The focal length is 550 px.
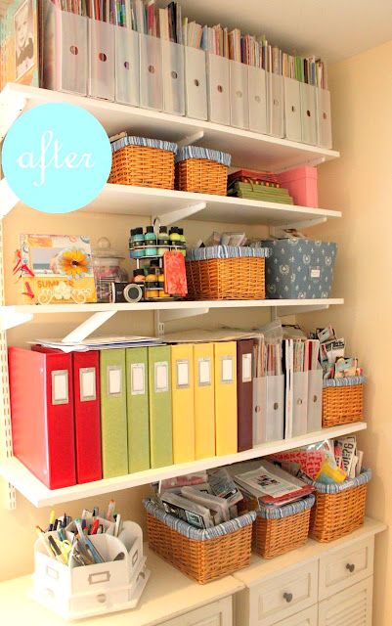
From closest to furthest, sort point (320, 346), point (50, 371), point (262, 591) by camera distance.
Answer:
point (50, 371) → point (262, 591) → point (320, 346)

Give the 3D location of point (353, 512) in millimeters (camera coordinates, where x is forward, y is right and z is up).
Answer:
(2012, 572, -723)

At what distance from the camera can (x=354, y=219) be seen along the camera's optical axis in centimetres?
219

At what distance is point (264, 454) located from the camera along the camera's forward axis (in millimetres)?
1798

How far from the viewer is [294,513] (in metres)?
1.84

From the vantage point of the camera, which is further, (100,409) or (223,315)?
(223,315)

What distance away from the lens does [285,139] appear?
1.94m

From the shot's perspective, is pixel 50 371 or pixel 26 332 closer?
pixel 50 371

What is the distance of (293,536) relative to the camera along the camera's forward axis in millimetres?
1872

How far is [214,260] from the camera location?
70.0 inches

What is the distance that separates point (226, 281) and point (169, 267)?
0.71 feet

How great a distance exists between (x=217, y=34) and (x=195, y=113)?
0.29 m

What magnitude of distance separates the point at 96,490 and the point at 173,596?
0.42 m

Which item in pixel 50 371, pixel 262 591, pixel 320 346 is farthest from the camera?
pixel 320 346

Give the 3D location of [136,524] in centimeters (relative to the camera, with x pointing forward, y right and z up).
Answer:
(163, -18, -62)

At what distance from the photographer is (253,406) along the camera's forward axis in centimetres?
182

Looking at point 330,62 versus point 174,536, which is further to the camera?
point 330,62

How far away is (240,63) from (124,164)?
57cm

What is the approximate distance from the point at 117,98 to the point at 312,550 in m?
1.57

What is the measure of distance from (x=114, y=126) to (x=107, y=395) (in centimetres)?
80

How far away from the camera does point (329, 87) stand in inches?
89.0

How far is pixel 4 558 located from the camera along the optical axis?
5.56ft

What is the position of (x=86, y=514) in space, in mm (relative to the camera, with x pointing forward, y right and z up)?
(1652, -327, -599)
